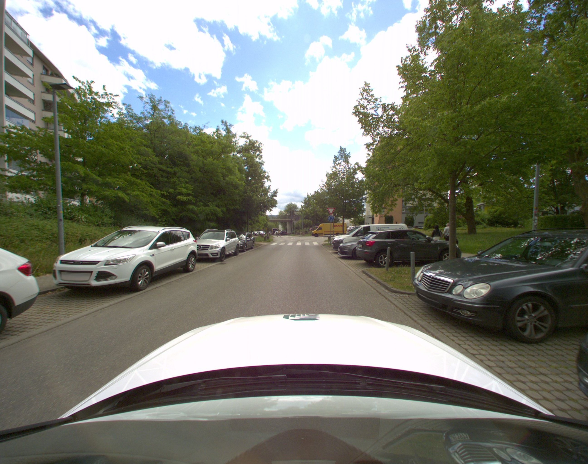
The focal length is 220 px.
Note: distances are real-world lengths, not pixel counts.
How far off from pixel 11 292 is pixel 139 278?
2527mm

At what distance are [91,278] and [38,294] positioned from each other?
151 cm

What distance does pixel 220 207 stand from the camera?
65.1 ft

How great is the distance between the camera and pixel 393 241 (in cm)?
870

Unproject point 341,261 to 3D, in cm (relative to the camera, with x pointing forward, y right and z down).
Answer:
(1055, 210, 148)

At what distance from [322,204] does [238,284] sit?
18269 millimetres

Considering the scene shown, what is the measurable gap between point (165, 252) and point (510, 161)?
9591 millimetres

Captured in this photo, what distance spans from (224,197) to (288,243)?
8964 millimetres

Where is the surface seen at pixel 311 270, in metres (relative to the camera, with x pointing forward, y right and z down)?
(8.68, 0.54, 1.54)

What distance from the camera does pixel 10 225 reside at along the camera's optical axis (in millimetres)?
7049

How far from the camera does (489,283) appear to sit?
10.1 feet

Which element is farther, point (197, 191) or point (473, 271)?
point (197, 191)

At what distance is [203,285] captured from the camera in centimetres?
650

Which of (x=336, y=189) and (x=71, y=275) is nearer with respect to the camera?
(x=71, y=275)

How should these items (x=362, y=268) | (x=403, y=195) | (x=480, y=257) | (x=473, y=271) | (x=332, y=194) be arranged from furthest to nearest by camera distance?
(x=403, y=195)
(x=332, y=194)
(x=362, y=268)
(x=480, y=257)
(x=473, y=271)

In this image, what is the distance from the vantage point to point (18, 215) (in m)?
8.16

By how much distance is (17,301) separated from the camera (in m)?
3.31

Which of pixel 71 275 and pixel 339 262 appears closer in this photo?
pixel 71 275

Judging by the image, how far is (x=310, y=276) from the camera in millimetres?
7415

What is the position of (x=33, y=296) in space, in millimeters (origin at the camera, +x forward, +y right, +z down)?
(3532, -4245, 1038)

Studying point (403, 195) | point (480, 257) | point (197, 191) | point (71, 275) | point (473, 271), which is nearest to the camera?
point (473, 271)

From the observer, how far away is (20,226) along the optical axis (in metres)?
7.66

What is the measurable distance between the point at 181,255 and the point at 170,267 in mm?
633
